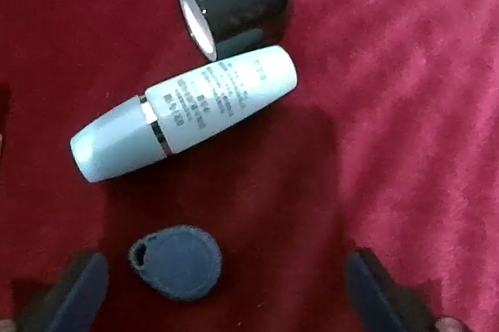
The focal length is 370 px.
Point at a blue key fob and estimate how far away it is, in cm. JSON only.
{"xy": [177, 260], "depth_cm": 12.4}
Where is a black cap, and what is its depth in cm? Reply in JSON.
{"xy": [234, 7], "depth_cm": 12.9}
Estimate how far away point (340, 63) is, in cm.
15.7
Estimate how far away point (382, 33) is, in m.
0.163
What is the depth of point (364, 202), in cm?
13.4
